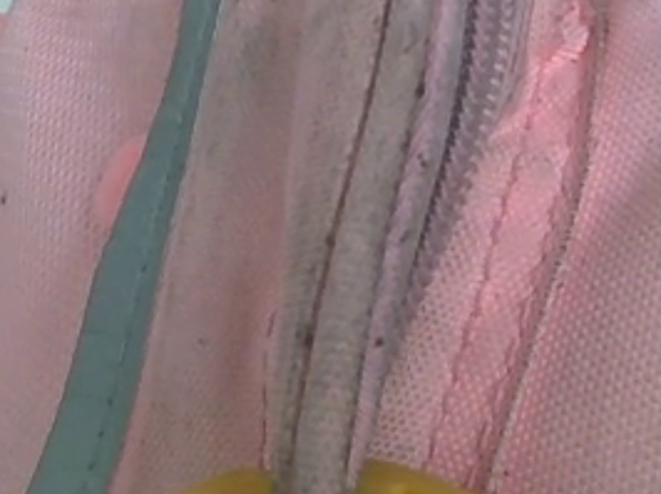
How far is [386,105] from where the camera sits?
90mm

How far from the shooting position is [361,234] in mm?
85

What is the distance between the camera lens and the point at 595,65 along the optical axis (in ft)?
0.383

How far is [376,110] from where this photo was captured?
0.295ft

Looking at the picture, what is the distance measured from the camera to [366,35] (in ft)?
0.307

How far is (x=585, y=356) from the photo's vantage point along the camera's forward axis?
3.98 inches

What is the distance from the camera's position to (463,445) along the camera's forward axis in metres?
0.098

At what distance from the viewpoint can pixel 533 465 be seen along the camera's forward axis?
0.099 m
